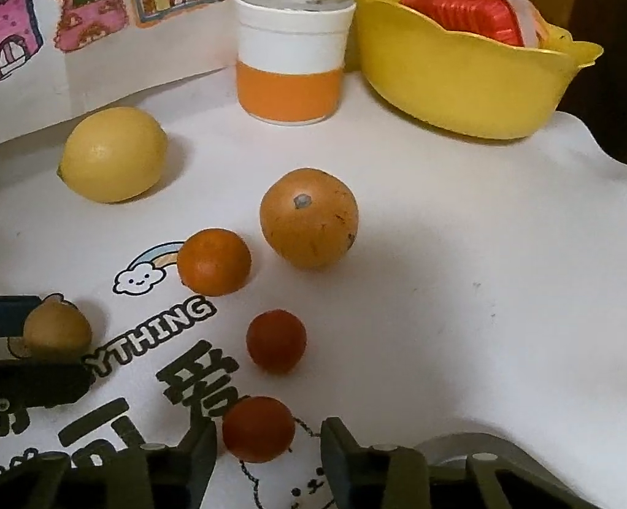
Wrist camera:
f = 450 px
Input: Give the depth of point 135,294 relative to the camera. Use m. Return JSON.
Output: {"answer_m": 0.207}
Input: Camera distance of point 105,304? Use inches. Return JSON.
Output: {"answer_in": 7.9}
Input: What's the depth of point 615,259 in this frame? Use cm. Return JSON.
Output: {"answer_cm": 27.0}
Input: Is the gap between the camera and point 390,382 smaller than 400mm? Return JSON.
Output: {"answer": true}
